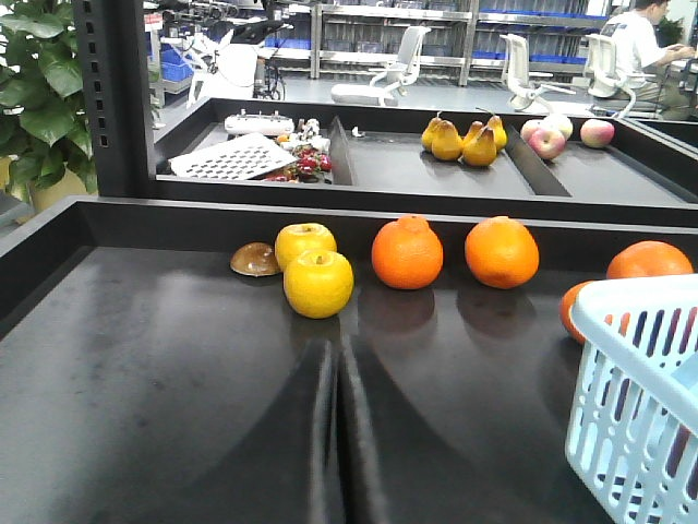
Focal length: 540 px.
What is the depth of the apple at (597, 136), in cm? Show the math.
Actual span: about 7.6 cm
Endpoints: (597, 119), (597, 147)
Apparent span = 147 - 119 = 28 px
Depth = focal length * actual span / apparent span = 540 * 7.6 / 28 = 146.6 cm
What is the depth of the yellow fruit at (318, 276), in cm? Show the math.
Actual span: about 8.4 cm
Endpoints: (318, 249), (318, 318)
Apparent span = 318 - 249 = 69 px
Depth = focal length * actual span / apparent span = 540 * 8.4 / 69 = 65.7 cm
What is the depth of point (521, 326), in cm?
65.8
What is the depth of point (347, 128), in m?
1.528
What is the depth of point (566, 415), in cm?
51.7
